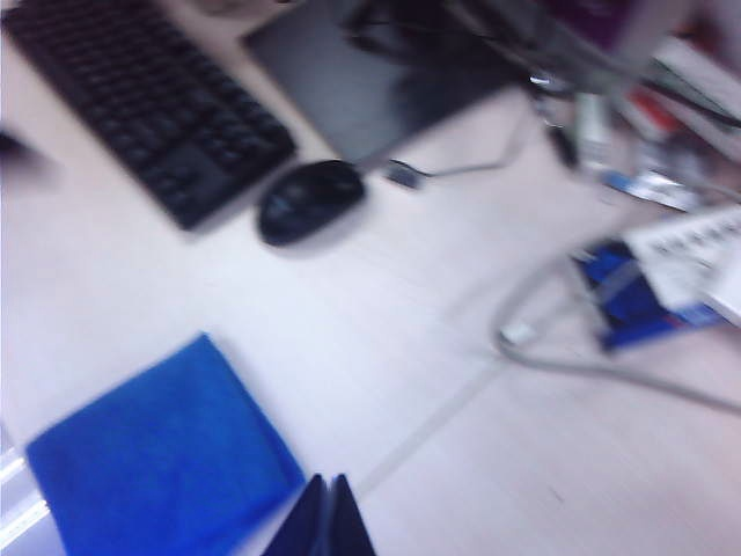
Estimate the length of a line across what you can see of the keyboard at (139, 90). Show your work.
Physical span ≈ 13.2 cm
Edge pixels: (95, 132), (191, 43)
Apparent span = √((191 - 95)² + (132 - 43)²) = 131 px
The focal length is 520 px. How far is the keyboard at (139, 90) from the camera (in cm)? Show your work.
Depth = focal length × physical span / apparent span = 520 × 13.2 / 131 = 52.4 cm
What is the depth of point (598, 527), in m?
0.393
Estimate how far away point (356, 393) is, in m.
0.435
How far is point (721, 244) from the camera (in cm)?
46.6
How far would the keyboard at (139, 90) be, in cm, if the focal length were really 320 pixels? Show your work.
Depth = focal length × physical span / apparent span = 320 × 13.2 / 131 = 32.2 cm
